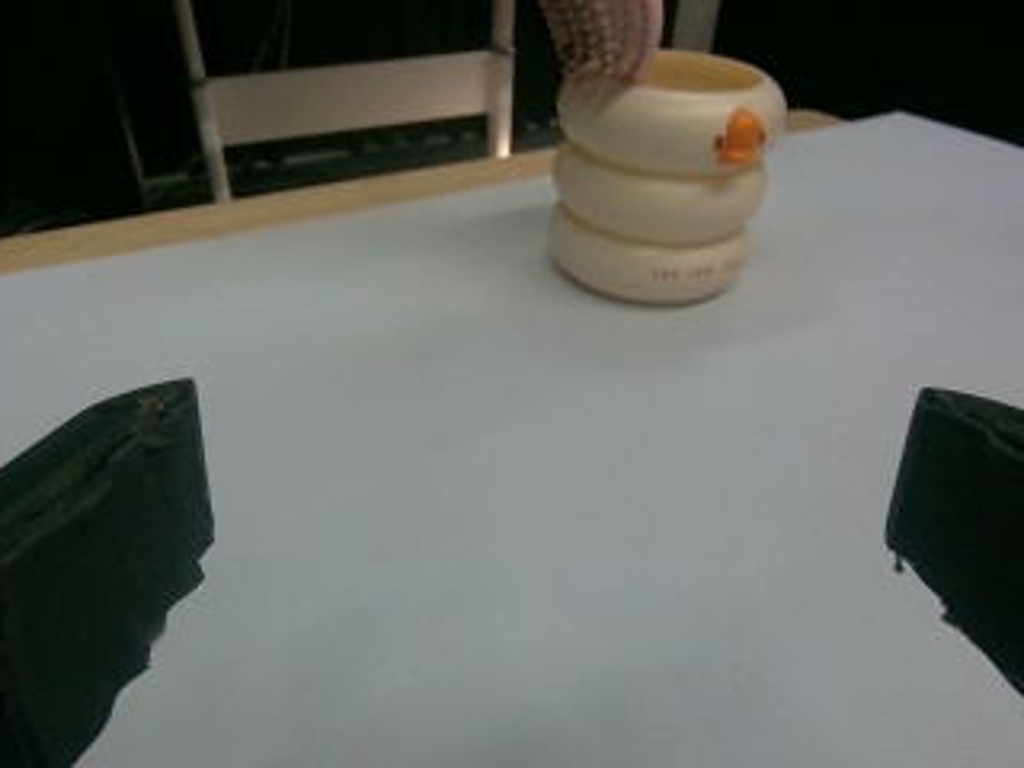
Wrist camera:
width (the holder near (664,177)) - 9.7 centimetres
